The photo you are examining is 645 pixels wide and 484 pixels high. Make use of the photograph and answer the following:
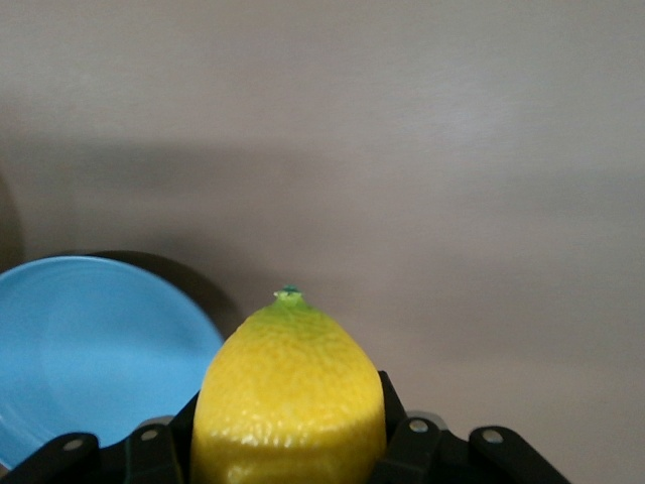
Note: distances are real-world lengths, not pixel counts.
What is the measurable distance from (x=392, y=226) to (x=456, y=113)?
8.7 cm

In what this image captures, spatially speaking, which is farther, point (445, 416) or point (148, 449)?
point (445, 416)

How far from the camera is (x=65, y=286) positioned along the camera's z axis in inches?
10.55

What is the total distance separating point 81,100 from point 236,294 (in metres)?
0.166

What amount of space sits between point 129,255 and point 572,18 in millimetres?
337

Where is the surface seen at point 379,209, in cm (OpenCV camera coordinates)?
(3.8, -2.4, 27.5)

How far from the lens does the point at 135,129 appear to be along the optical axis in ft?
0.848

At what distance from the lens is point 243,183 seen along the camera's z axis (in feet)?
0.882

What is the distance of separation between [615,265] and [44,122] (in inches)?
16.34

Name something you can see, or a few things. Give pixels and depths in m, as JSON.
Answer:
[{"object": "blue plate", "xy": [91, 344], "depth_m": 0.284}]

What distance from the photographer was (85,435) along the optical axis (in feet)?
0.350

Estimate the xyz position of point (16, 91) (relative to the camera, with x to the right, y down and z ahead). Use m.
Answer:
(-0.200, -0.099, 0.251)

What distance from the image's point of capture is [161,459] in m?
0.094

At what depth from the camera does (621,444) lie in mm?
327

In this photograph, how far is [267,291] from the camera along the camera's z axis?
28.9 centimetres

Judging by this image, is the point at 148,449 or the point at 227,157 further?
the point at 227,157

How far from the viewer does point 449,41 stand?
249 mm

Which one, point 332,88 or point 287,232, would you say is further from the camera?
point 287,232
